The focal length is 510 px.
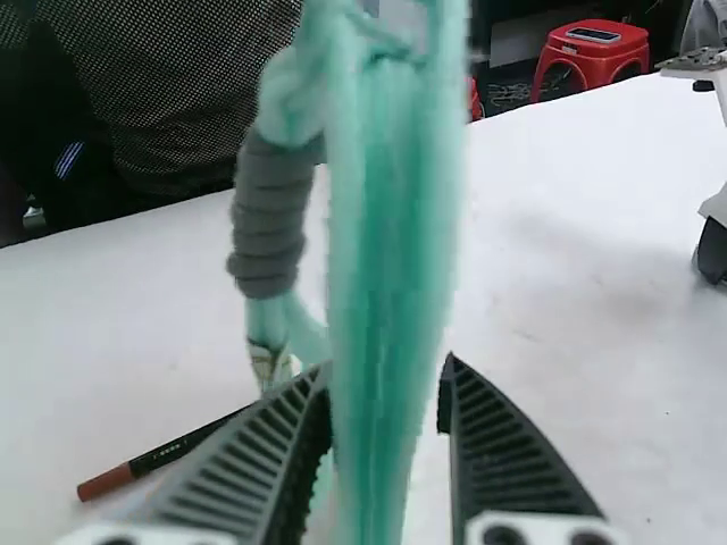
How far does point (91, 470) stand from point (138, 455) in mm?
23

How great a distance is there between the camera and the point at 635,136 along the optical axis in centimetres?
48.4

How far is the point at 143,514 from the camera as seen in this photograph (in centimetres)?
8.1

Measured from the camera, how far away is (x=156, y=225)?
0.442 m

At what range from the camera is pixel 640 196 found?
16.10 inches

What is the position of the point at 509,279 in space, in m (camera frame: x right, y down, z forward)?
(0.098, 0.005, 0.349)

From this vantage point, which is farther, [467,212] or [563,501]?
[467,212]

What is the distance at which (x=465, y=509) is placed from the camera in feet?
0.272

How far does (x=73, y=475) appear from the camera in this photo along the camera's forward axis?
264mm

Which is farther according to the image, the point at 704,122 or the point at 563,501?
the point at 704,122

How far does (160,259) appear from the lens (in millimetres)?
403

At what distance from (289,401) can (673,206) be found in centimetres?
38.7

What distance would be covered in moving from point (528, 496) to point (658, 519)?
0.182m

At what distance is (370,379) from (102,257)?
1.226 ft

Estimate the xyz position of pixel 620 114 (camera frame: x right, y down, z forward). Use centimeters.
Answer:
(26.1, -16.2, 52.5)

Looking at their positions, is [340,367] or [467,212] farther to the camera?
[467,212]

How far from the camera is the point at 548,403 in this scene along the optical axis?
271 mm

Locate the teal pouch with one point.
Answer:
(391, 226)
